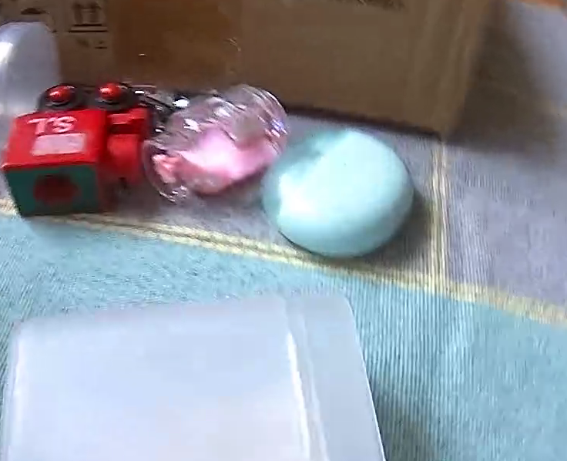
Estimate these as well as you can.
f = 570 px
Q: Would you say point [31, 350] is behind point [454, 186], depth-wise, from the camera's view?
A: no
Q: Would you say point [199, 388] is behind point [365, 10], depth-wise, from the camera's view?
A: no
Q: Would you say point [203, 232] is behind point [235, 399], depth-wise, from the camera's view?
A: yes
